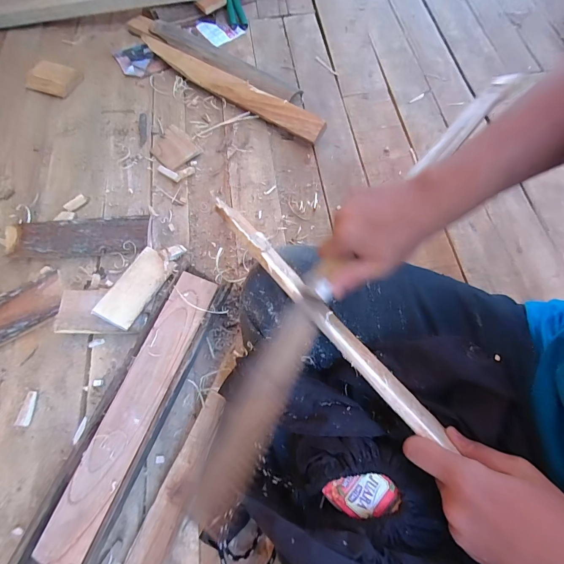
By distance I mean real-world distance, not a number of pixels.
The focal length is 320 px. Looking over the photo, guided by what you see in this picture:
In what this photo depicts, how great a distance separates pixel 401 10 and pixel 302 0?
0.272 metres

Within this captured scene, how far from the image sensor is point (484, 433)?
27.1 centimetres

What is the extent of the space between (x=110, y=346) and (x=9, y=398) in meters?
0.160

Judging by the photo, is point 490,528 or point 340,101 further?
point 340,101

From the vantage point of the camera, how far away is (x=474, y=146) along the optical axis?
0.908 ft

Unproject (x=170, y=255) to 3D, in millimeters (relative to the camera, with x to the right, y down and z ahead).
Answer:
(-195, -47, 569)

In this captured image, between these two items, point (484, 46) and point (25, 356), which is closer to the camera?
point (25, 356)

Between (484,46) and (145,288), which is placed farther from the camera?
(484,46)

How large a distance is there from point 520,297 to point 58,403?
2.516ft

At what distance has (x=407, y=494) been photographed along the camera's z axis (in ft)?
0.894

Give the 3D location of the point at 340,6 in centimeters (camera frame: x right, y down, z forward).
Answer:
(16.0, -75.8, 89.2)

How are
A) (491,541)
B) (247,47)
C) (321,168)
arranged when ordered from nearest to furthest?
(491,541) < (321,168) < (247,47)

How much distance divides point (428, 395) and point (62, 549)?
44.8 centimetres

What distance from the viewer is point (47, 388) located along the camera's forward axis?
0.502 meters

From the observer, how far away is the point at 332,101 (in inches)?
29.61

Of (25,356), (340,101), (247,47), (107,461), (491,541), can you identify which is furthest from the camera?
(247,47)

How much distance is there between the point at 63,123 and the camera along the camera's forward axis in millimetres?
748

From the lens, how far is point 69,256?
58.4 centimetres

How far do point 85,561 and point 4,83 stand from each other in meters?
1.094

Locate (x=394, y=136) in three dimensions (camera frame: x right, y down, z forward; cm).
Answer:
(23.9, -31.1, 69.2)

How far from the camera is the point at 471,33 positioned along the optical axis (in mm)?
816

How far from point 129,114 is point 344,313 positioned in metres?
0.724

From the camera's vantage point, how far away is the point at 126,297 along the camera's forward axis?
52.7 centimetres
